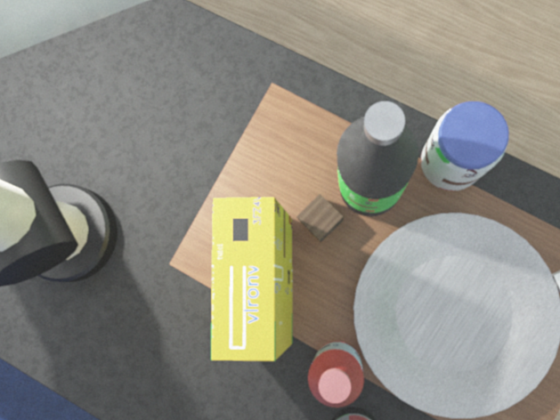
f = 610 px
the box at pixel column 251, row 279 camera range: 572 mm.
which nearer the bottle at pixel column 336, row 375 or the plate at pixel column 458, row 315: The bottle.
which farther the jar at pixel column 465, row 145 or the spot at pixel column 468, row 267: The spot at pixel column 468, row 267.
sensor-to-spot at pixel column 413, row 273 distance: 730 mm.
